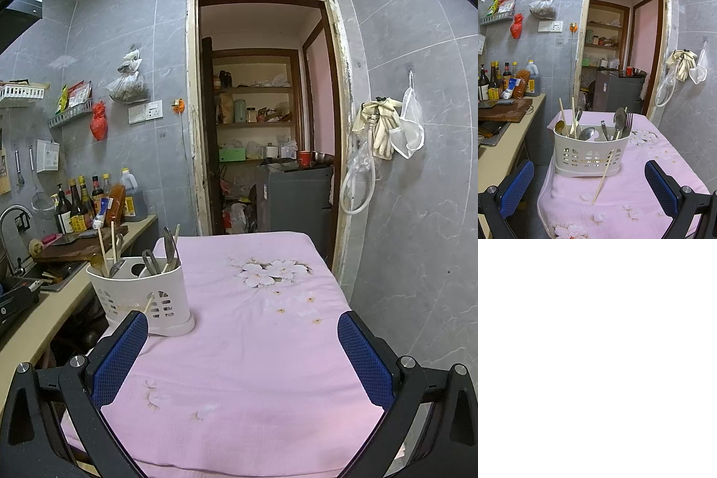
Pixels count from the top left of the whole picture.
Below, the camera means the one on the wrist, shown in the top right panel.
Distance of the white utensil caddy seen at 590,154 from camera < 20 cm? no
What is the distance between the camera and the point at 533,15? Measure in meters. ~0.654 m
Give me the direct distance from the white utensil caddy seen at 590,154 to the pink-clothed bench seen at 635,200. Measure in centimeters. ~16.6 cm
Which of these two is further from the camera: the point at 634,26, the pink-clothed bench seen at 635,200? the point at 634,26
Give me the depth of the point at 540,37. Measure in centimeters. ~75.4 cm
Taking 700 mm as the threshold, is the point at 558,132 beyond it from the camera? no
